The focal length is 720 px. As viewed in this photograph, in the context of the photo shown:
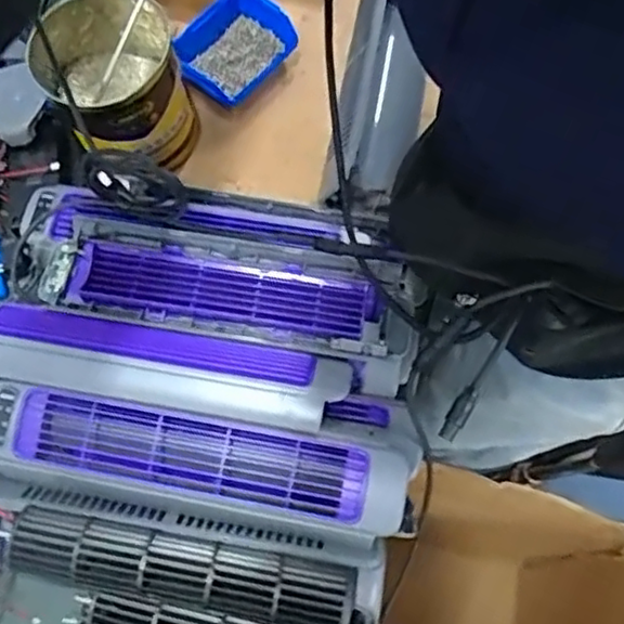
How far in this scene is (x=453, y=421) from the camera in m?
0.412

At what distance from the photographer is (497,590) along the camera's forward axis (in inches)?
46.71

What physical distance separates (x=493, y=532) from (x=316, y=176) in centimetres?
76.5

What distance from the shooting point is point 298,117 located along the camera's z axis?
70.0cm

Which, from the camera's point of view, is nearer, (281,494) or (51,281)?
(281,494)

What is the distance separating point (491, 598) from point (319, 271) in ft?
2.744

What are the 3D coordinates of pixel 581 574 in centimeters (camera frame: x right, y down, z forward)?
(33.1, 32.3, 89.7)

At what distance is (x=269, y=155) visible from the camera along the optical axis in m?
0.688

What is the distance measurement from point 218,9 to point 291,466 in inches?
18.15

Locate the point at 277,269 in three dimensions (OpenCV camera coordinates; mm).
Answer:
(-28, -34, 576)

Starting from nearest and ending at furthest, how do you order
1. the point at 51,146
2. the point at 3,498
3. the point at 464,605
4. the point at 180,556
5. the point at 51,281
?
the point at 180,556, the point at 3,498, the point at 51,281, the point at 51,146, the point at 464,605

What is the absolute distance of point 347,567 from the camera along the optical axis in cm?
49.3

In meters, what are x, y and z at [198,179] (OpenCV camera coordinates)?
(-0.109, -0.127, 0.683)

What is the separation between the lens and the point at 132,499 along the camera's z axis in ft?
1.705

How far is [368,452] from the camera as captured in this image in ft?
1.614

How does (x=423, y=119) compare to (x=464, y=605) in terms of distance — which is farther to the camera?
(x=464, y=605)

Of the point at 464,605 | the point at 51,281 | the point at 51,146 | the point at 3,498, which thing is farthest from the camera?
the point at 464,605

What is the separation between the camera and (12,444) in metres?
0.506

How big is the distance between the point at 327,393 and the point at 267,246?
0.142 m

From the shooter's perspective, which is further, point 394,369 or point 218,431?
point 394,369

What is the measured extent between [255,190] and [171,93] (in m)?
0.115

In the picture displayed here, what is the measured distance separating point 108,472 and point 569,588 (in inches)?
26.50

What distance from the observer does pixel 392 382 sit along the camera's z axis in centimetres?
56.6
